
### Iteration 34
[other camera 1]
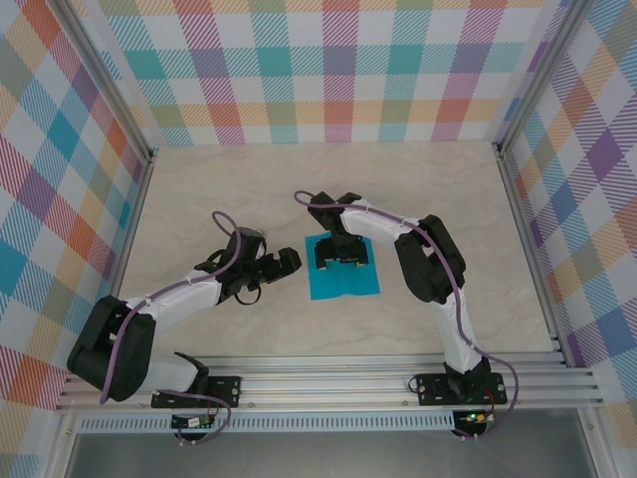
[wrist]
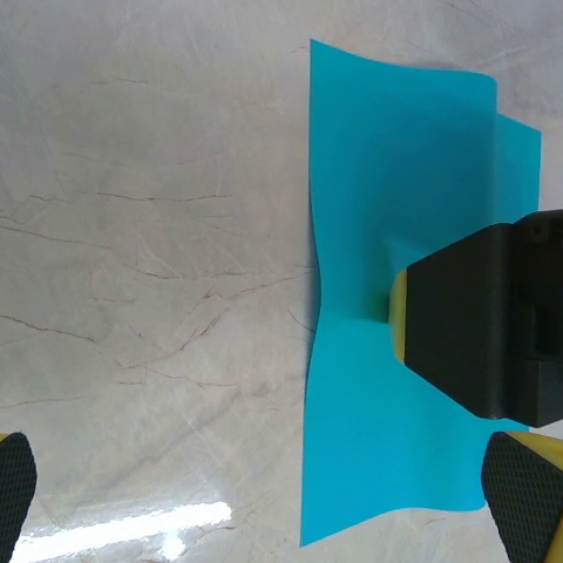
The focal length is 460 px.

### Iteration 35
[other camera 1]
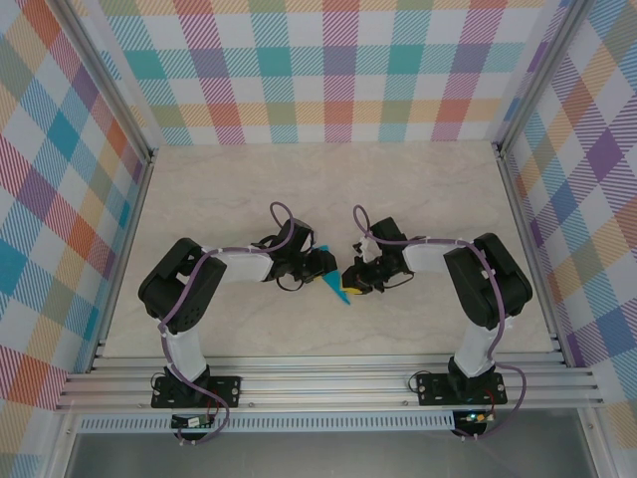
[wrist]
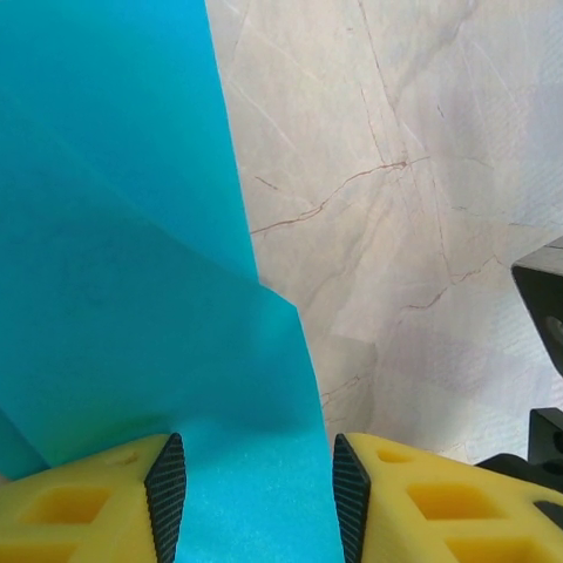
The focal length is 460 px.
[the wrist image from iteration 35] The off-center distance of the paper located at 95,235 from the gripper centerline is 1 inch left.
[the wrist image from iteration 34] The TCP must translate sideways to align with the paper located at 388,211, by 2 inches right.
